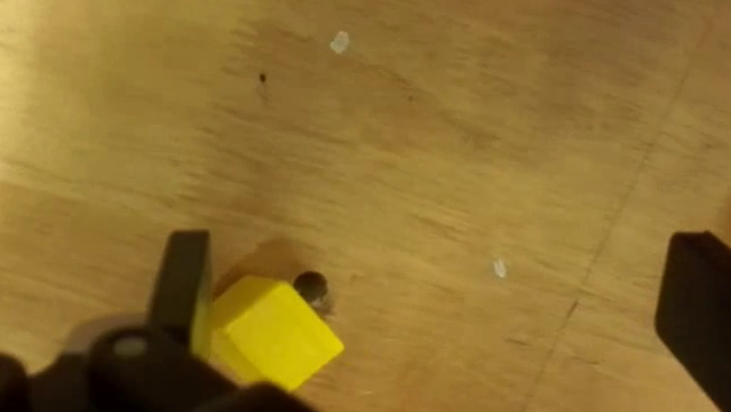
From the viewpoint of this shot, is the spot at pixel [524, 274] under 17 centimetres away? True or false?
False

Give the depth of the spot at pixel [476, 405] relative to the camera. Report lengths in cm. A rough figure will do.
26 centimetres

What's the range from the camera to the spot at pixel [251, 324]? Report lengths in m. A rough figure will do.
0.21 metres

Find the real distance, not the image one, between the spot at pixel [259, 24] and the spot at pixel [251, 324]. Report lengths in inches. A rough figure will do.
3 inches

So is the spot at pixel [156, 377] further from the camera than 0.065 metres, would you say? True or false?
True

